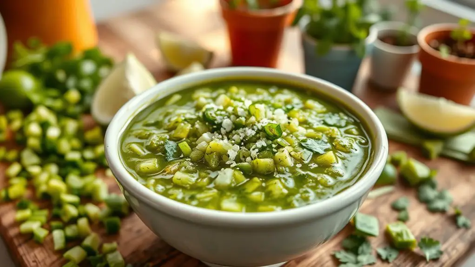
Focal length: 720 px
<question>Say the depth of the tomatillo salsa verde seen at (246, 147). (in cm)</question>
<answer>About 38.1 centimetres from the camera.</answer>
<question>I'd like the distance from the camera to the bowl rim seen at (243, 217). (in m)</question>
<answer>I'd say 0.334 metres.</answer>
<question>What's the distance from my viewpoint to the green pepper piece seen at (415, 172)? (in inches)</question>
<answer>The camera is 18.2 inches from the green pepper piece seen at (415, 172).</answer>
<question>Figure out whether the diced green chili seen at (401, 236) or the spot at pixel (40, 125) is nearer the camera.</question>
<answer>The diced green chili seen at (401, 236), by the look of it.</answer>
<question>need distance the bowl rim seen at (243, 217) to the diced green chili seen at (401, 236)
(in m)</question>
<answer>Looks like 0.123 metres.</answer>
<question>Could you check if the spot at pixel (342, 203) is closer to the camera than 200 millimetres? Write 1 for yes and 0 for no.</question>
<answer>0</answer>
